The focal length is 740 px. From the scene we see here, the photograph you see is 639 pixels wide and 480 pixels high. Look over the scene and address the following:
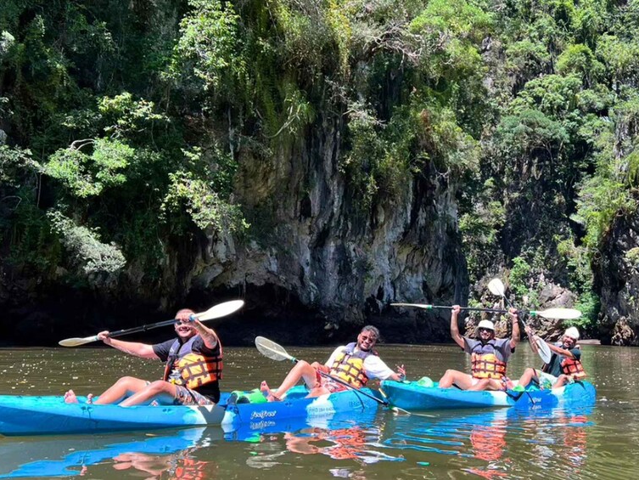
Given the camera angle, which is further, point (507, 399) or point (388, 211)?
point (388, 211)

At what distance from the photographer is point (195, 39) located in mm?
17229

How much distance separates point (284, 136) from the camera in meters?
20.2

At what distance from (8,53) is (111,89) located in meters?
2.25

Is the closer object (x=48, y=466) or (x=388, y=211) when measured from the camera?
(x=48, y=466)

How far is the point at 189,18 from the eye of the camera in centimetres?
1748

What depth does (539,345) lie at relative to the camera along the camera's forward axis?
11.0 meters

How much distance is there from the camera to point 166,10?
18.6 metres

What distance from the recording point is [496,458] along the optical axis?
18.7 feet

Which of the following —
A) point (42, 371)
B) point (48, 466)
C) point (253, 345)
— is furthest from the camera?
point (253, 345)

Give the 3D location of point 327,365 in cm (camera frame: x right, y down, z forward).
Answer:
(10, 148, 869)

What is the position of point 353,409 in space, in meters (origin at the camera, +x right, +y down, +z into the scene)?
(0.37, 1.85, 8.02)

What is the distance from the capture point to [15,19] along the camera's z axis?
53.8 feet

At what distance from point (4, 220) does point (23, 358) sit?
407 centimetres

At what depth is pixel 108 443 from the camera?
5.96m

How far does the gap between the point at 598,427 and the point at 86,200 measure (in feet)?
41.1

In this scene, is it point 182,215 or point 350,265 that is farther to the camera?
point 350,265

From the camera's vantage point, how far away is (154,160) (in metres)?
16.6

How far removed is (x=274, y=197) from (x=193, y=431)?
606 inches

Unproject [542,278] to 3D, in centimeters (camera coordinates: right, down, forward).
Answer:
(1144, 196, 3749)

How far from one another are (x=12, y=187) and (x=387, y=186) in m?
12.5

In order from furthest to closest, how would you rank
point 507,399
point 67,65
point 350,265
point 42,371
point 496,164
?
point 496,164, point 350,265, point 67,65, point 42,371, point 507,399

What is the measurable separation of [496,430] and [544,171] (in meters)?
32.8
